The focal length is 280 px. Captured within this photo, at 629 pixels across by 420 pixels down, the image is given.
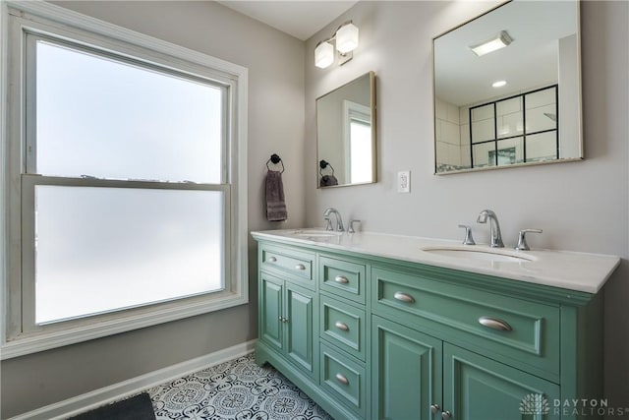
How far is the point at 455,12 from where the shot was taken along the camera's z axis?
1.39m

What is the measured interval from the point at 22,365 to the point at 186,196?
1.13m

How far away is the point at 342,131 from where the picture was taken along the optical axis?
202cm

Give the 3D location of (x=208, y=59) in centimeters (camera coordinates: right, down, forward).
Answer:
(-71, -101, 186)

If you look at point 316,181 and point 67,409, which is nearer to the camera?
point 67,409

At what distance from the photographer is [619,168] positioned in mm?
958

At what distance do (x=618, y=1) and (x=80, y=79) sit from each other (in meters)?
2.38

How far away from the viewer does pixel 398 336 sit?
3.45 feet

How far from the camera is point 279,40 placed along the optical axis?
7.32 ft

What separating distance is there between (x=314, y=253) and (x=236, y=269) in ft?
2.79

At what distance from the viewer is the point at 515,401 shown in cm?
76

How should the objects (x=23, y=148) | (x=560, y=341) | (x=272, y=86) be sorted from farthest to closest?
1. (x=272, y=86)
2. (x=23, y=148)
3. (x=560, y=341)

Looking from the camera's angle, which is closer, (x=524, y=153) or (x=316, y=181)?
(x=524, y=153)

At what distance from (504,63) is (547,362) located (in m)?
1.17

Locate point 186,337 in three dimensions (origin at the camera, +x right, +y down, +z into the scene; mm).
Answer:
(-831, 828, 1807)

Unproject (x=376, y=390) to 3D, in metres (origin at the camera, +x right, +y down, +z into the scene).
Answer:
(0.25, 0.72, 1.12)

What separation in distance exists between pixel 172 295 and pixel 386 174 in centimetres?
157

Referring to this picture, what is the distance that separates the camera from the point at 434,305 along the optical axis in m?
0.94

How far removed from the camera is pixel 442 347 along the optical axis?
91 centimetres

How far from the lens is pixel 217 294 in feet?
6.43

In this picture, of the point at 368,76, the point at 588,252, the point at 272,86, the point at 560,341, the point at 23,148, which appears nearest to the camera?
the point at 560,341

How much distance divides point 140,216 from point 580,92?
219 cm

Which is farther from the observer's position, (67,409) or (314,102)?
(314,102)
